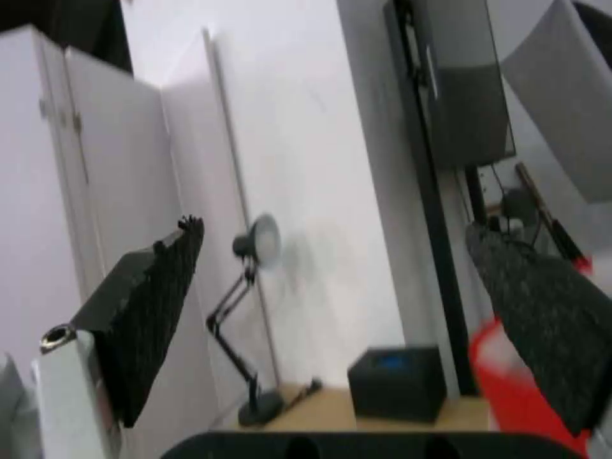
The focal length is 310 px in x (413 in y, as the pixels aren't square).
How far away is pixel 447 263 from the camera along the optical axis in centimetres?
83.9

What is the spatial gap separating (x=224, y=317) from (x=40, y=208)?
2.017 ft

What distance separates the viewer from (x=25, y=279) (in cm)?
95.0

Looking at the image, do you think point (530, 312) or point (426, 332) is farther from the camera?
point (426, 332)

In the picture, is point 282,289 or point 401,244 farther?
point 282,289

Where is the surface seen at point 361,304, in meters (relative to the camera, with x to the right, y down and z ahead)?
(0.156, 0.158, 0.892)

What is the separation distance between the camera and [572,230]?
219.5 centimetres

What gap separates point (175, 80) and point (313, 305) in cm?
92.4

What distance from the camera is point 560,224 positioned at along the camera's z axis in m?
2.214

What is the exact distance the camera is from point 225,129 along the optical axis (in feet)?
3.838

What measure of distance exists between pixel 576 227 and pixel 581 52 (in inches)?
61.48

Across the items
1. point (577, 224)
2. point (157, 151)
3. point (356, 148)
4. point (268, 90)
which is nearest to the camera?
point (356, 148)

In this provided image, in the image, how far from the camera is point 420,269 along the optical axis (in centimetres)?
91.9

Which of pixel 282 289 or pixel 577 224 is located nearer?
pixel 282 289

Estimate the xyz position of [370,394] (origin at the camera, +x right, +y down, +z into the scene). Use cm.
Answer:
(15.3, 29.6, 74.9)

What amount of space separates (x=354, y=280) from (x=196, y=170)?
2.548ft

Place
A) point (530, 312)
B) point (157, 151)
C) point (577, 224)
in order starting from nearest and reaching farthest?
point (530, 312)
point (157, 151)
point (577, 224)

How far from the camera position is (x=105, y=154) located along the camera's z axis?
3.697ft

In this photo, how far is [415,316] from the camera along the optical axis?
34.17 inches

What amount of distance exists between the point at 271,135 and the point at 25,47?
774mm

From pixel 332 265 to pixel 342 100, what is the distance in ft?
1.174

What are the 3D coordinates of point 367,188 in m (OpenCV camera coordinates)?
(0.162, -0.085, 0.827)

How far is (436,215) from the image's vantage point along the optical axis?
2.720 feet
